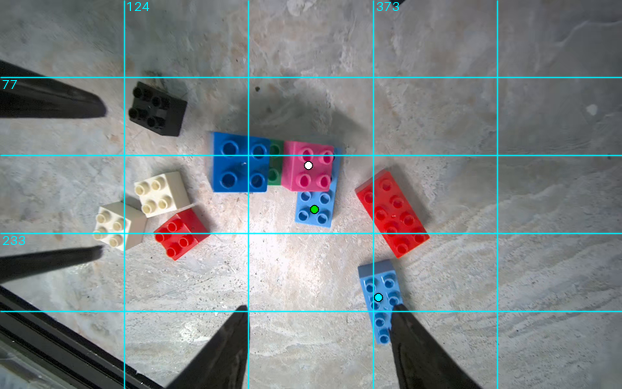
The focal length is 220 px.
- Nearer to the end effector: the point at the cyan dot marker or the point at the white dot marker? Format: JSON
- {"answer": "point at the white dot marker"}
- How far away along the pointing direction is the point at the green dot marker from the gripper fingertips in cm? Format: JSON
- {"answer_cm": 9.4}
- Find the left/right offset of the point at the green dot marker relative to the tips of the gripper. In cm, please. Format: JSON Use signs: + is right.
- {"right_cm": -0.3}
